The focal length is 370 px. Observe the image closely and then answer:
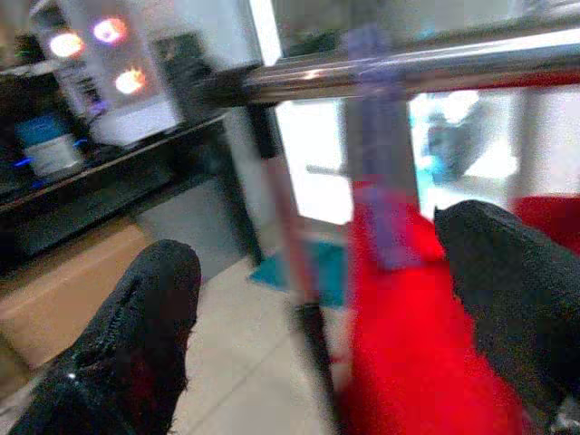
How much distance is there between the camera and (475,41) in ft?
0.414

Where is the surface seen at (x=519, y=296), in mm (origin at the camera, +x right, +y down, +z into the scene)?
(44, 16, 71)

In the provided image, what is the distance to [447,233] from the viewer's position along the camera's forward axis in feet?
0.335

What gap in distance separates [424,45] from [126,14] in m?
1.150

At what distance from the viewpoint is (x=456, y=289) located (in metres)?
0.098

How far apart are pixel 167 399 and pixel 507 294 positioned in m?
0.071

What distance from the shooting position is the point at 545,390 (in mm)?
64

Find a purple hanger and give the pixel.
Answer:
(381, 182)

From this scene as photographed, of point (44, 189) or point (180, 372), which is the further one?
point (44, 189)

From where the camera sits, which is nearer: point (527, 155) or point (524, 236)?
point (524, 236)

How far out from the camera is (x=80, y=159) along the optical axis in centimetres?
112.8

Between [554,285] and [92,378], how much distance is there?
0.079m

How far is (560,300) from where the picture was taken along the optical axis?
6.3 cm

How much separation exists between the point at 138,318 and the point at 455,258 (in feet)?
0.255

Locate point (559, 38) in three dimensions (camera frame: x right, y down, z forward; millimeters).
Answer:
(81, -53, 112)

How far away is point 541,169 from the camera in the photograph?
3.113ft

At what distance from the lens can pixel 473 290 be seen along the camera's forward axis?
0.087 m

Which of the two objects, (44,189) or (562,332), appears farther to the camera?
(44,189)
